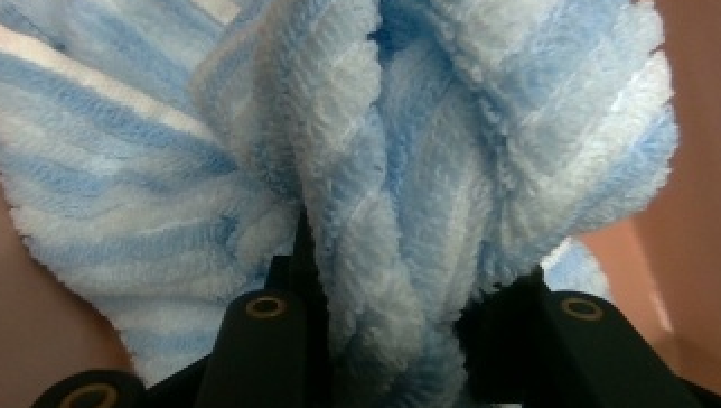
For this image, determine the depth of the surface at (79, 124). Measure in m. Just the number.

0.120

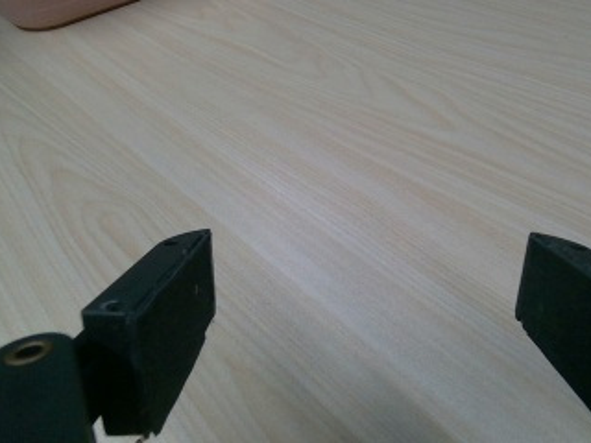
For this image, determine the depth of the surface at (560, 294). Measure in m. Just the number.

0.079

